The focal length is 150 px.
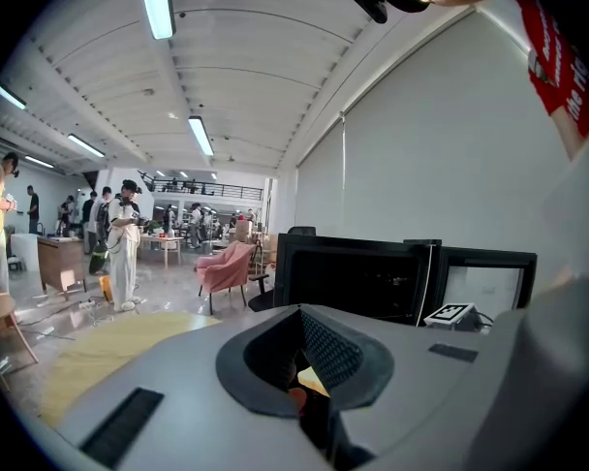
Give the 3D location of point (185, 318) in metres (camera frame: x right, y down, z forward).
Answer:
(-0.396, 0.303, 0.422)

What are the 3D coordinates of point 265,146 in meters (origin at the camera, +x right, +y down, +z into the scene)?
(-0.617, -1.904, 2.832)

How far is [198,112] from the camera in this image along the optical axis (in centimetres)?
166.9

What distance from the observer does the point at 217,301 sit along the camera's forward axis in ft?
6.12

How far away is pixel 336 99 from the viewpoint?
4.255ft

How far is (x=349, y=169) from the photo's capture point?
138.1 cm

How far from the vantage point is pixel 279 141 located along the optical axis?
2621mm

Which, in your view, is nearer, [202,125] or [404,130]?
[404,130]

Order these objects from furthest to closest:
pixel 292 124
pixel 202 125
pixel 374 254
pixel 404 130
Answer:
pixel 292 124
pixel 202 125
pixel 404 130
pixel 374 254

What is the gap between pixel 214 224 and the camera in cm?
424.6

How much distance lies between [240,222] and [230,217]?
47.3 centimetres

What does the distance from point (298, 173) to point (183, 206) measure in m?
3.55

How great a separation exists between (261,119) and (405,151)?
2.23m

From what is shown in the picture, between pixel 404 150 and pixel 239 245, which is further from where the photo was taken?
pixel 239 245

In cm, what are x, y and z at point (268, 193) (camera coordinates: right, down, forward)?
(-79.4, -130.3, 439.2)

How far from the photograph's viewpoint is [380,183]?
1.00 meters

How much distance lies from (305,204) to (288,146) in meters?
1.45

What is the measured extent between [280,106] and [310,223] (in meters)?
1.82

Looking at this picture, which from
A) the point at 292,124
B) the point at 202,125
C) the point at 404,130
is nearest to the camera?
the point at 404,130

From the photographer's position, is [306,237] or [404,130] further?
[404,130]

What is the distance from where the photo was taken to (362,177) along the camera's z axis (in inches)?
46.82

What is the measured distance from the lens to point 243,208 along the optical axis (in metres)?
4.45

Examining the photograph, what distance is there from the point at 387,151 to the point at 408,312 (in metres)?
1.13
